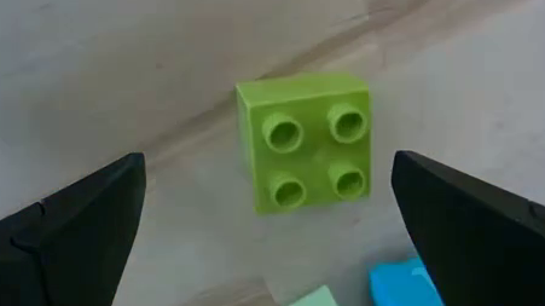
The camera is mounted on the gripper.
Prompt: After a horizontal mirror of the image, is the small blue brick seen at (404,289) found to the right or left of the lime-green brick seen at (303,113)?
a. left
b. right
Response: a

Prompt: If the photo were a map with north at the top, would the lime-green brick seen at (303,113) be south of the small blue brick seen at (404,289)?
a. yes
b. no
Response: b

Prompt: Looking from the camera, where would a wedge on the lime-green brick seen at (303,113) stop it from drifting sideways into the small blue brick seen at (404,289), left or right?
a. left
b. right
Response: b

